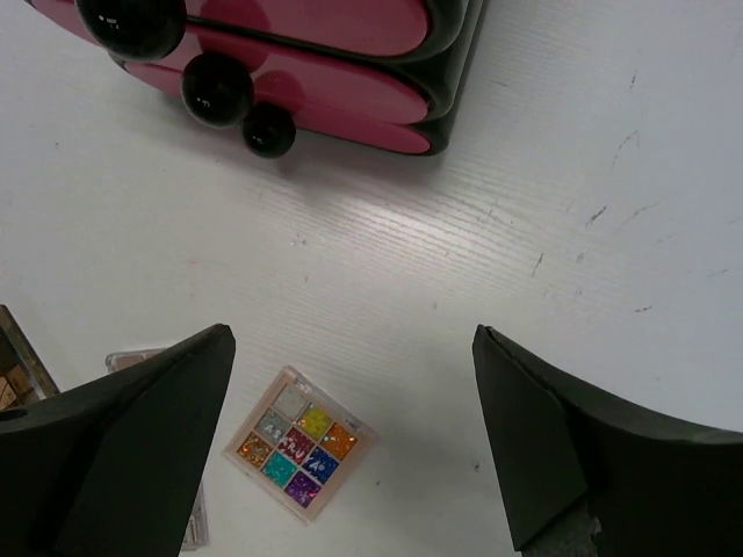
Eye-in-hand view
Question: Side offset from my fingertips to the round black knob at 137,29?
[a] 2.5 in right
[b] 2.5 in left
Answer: b

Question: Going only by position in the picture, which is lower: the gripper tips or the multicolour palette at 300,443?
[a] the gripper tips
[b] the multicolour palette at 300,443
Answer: b

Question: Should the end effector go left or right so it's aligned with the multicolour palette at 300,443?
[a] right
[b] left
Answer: b

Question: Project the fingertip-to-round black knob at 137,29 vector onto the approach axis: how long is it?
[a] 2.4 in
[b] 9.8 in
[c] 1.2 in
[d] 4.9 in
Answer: a

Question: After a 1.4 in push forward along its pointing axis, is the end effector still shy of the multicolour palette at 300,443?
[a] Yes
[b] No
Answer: b

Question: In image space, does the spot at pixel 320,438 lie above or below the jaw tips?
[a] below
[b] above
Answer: a

